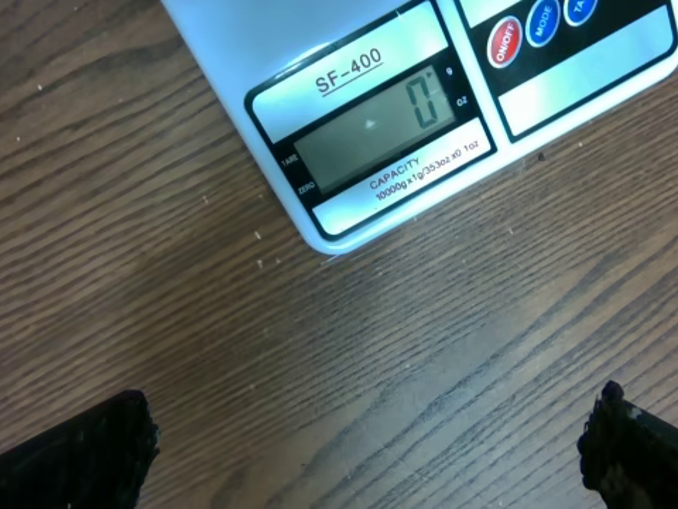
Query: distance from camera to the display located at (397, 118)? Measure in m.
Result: 0.150
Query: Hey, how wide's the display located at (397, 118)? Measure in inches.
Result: 0.8
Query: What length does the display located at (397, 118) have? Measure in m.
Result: 0.051
